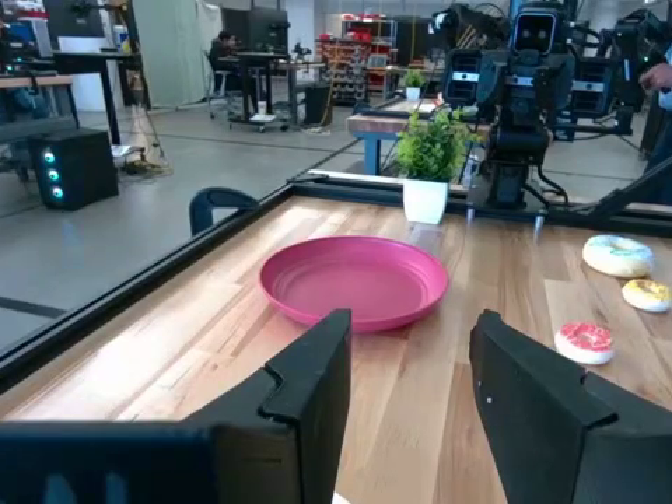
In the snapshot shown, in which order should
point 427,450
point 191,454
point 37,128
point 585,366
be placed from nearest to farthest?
1. point 191,454
2. point 427,450
3. point 585,366
4. point 37,128

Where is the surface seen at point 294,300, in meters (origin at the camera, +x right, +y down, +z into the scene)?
(-0.042, 0.050, 0.475)

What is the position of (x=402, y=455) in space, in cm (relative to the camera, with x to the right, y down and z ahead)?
(4.4, 13.3, 29.1)

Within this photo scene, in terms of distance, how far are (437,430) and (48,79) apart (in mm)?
4117

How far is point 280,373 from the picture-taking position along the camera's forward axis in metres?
0.073

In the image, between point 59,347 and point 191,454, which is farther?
point 59,347

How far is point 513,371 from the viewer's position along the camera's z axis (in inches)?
3.08

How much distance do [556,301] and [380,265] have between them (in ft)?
0.674

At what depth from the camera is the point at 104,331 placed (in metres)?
0.433

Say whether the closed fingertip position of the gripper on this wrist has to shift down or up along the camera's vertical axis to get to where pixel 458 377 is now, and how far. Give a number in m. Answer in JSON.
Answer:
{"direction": "down", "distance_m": 0.082}

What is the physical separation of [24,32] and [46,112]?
0.708 m

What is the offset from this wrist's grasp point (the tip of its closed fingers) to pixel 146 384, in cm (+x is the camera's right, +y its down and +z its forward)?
(-16.6, 8.2, 25.4)

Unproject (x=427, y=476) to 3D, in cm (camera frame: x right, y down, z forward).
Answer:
(5.7, 14.0, 27.5)

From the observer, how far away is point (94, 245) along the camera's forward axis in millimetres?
2971

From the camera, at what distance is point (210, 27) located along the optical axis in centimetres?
520.1

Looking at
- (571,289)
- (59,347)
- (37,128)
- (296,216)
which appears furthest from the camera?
(37,128)

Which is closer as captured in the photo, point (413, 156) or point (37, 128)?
point (413, 156)

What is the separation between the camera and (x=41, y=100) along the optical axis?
3736 mm

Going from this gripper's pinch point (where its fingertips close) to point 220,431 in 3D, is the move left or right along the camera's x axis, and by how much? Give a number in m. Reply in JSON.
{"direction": "left", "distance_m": 0.030}

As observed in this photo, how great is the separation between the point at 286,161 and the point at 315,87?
0.923 metres

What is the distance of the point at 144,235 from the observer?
311.9 cm

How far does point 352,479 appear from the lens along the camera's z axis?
27.5 centimetres

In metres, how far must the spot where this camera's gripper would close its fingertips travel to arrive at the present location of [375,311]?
0.348

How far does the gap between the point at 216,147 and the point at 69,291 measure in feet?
11.093

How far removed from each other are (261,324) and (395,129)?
156.8cm

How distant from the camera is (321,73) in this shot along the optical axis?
5.127 meters

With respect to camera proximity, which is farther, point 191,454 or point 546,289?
point 546,289
